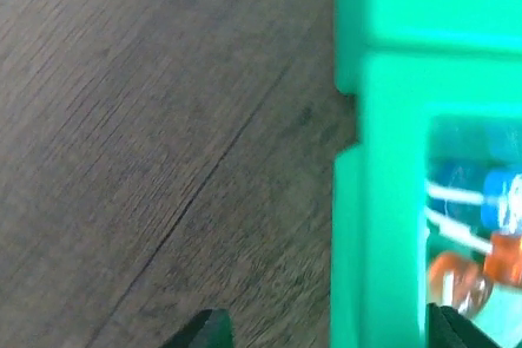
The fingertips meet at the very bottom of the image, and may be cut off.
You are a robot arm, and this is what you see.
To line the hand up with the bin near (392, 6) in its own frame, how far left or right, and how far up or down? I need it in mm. 10 millimetres to the right, 64 millimetres up
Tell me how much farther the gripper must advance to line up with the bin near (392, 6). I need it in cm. Around 0.5 centimetres
